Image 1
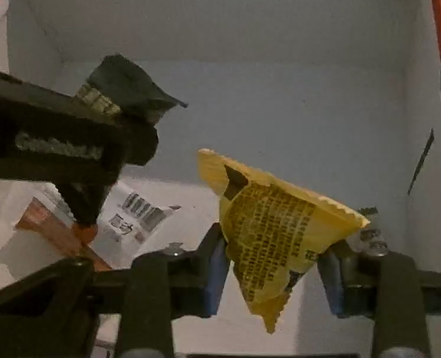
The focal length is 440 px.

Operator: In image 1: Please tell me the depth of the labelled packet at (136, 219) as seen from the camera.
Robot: Roughly 0.237 m.
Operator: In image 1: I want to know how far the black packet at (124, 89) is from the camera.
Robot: Maybe 0.191 m.
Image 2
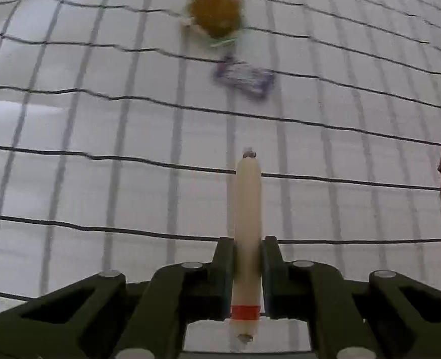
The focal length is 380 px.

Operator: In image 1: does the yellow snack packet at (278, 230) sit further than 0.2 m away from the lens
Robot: No
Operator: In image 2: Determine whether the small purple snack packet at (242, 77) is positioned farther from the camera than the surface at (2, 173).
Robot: Yes
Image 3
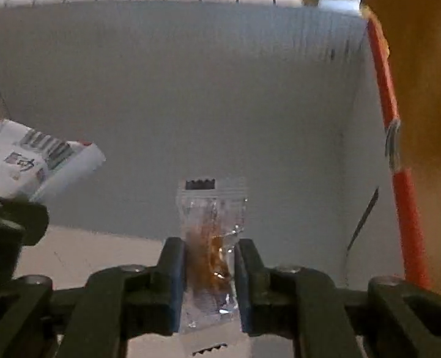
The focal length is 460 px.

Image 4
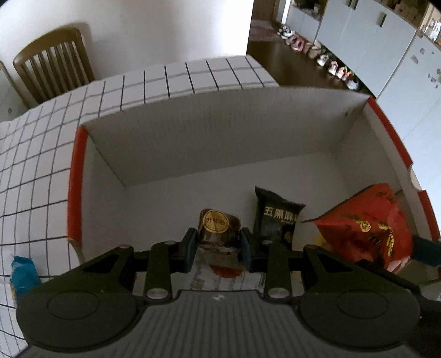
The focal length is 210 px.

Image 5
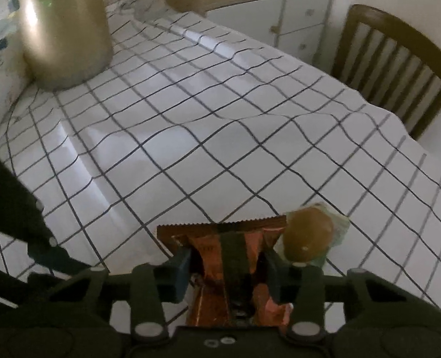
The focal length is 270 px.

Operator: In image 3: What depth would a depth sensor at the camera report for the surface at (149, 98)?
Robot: That's 0.329 m.
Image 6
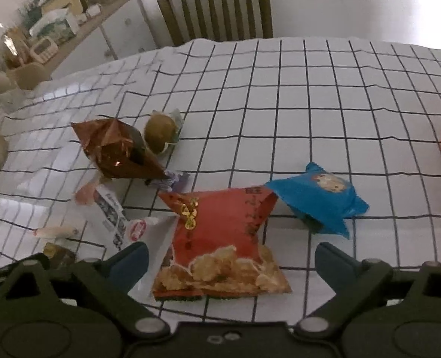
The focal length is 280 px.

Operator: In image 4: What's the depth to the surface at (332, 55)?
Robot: The surface at (332, 55) sits about 1.591 m away.
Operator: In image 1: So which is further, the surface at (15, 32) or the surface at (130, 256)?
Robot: It's the surface at (15, 32).
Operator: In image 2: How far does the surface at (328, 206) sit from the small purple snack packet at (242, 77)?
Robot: Around 0.118 m.
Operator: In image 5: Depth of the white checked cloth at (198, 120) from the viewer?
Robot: It's roughly 0.294 m from the lens.
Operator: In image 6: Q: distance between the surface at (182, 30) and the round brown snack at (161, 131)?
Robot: About 0.921 m.
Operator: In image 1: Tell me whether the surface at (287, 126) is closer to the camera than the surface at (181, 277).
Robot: No
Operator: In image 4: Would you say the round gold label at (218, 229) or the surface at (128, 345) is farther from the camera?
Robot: The round gold label at (218, 229) is further away.
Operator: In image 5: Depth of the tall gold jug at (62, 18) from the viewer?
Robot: 0.260 m from the camera.
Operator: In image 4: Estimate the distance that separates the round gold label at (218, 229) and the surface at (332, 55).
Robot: It comes to 2.324 m.
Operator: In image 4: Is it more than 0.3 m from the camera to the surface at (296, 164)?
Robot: No
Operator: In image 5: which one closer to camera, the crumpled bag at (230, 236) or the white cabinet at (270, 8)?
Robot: The closer one is the crumpled bag.
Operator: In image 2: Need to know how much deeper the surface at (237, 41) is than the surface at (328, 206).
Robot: That's about 0.041 m.
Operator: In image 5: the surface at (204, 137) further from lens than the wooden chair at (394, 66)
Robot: No
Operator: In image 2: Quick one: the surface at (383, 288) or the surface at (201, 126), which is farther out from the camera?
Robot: The surface at (201, 126) sits farther back.
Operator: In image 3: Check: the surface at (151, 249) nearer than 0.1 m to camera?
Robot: No
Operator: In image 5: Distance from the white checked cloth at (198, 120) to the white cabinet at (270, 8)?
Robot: Straight line: 0.519 m.
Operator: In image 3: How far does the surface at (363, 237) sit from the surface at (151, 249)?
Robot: It's about 0.129 m.
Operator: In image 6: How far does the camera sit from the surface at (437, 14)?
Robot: It's about 0.720 m away.
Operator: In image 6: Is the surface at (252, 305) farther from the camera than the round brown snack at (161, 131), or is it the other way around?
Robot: The round brown snack at (161, 131) sits farther back.
